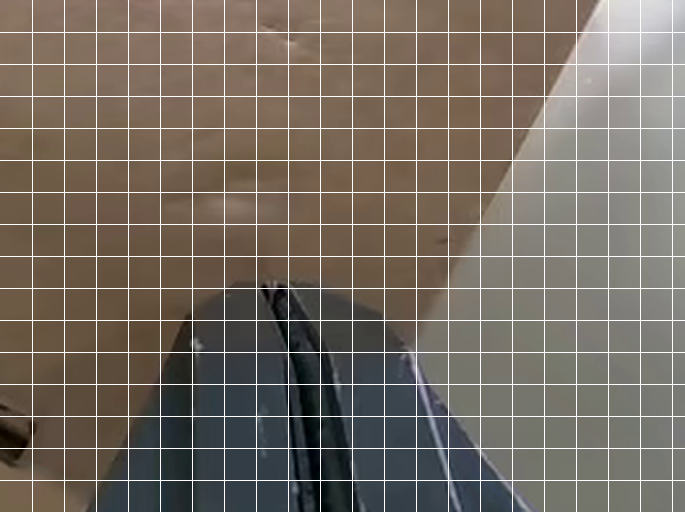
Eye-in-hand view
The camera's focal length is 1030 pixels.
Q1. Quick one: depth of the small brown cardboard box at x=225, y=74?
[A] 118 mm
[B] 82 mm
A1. A

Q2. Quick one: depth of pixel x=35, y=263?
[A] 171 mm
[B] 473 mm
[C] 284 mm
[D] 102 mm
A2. D

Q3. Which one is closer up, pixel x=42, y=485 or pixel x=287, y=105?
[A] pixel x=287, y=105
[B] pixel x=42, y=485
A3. B

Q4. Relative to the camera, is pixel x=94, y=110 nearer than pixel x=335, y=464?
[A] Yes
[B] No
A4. B

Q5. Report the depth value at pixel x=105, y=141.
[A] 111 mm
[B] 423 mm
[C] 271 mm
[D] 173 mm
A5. A

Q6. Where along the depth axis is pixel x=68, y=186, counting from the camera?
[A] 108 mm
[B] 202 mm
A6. A

